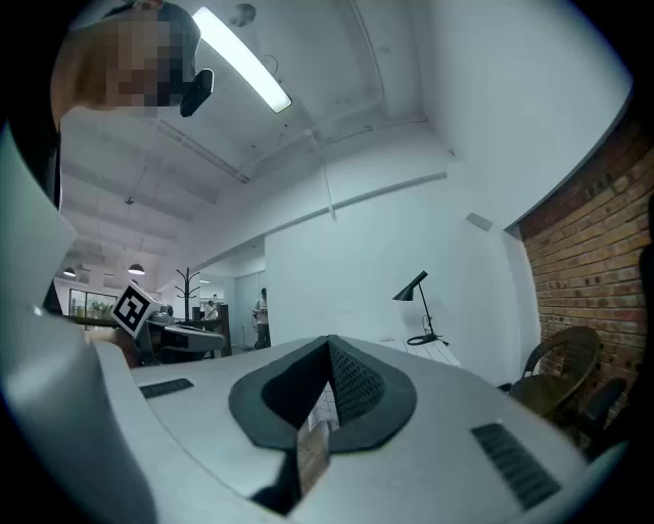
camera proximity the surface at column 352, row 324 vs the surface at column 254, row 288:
The surface at column 352, row 324
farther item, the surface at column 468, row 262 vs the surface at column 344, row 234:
The surface at column 344, row 234
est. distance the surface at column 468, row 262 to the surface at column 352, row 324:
1.18 m
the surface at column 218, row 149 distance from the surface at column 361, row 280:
2.84 m
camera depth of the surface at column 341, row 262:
1.53 m
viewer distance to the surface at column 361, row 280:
1.41 m
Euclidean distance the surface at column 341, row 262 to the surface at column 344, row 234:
0.29 m
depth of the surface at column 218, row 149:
1.81 m
